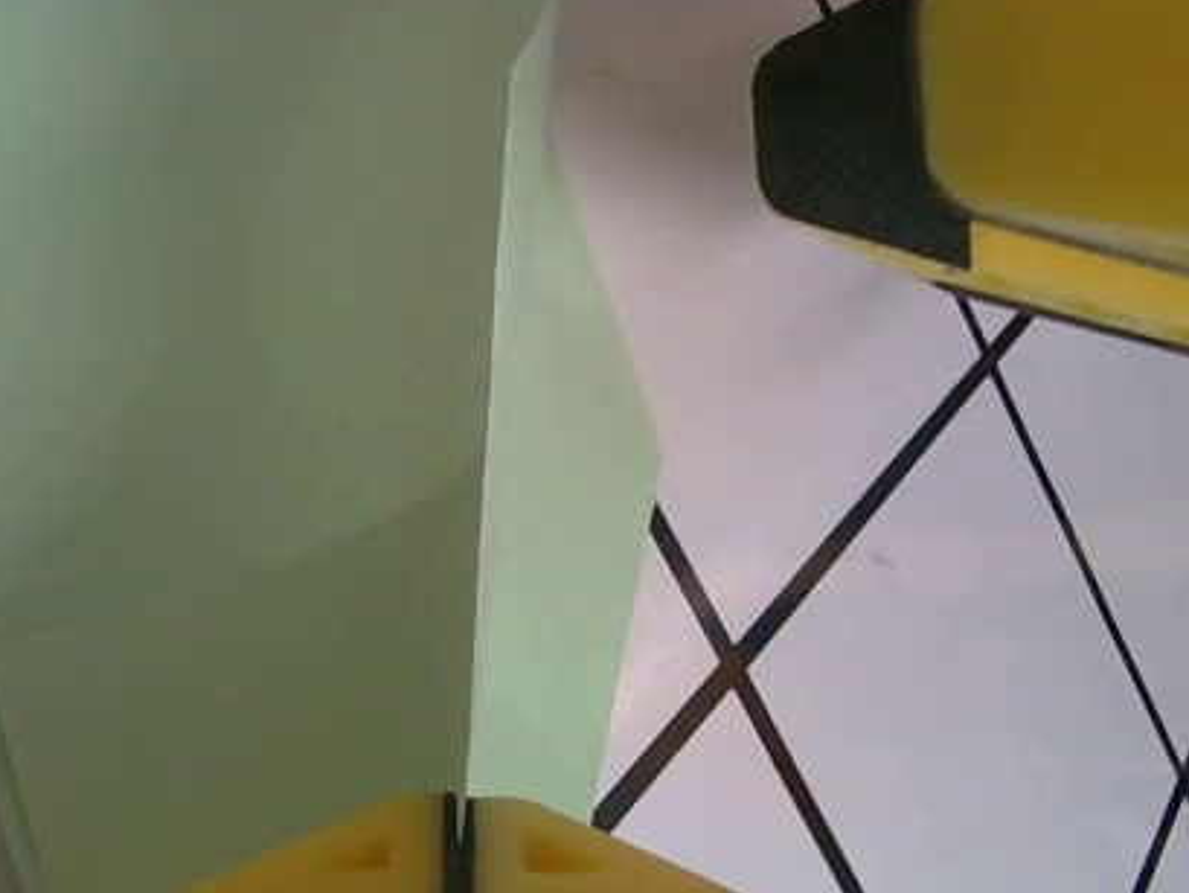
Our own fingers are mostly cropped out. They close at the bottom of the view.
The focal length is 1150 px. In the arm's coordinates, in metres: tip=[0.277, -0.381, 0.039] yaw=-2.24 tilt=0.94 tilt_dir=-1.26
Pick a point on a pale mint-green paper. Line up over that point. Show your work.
Pale mint-green paper: pixel (146, 24)
Where the gripper would land: (283, 837)
Gap right in the image ≈ -0.021 m
Gap up in the image ≈ 0.084 m
Image right, in the arm's axes = (cos(yaw), sin(yaw)) = (cos(-2.24), sin(-2.24)) = (-0.620, -0.784)
Image up, in the arm's axes = (-sin(yaw), cos(yaw)) = (0.784, -0.620)
Move = gap right × image right + gap up × image up = -0.021 × (-0.620, -0.784) + 0.084 × (0.784, -0.620) = (0.079, -0.036) m
Goal = tip + move = (0.277, -0.381) + (0.079, -0.036) = (0.356, -0.417) m
Distance to move = √(0.079² + (-0.036)²) = 0.087 m
Lined up before moving (within 0.02 m)? 0.087 ≥ 0.02, so no
